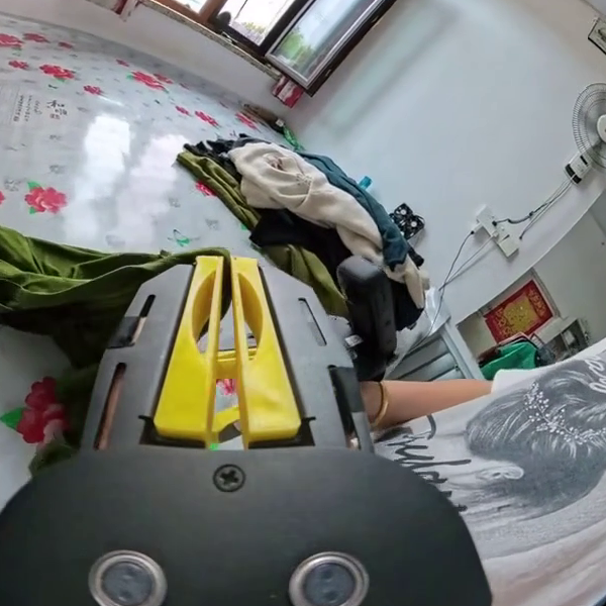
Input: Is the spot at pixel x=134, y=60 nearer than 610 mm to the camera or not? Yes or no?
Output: No
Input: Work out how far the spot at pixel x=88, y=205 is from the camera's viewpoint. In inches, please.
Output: 18.6 in
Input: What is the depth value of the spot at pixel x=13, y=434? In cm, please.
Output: 21.1 cm
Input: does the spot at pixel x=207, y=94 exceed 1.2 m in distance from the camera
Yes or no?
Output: Yes
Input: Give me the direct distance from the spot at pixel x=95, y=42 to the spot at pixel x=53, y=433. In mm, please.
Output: 2007 mm
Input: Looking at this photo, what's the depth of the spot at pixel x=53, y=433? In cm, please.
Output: 25.4 cm
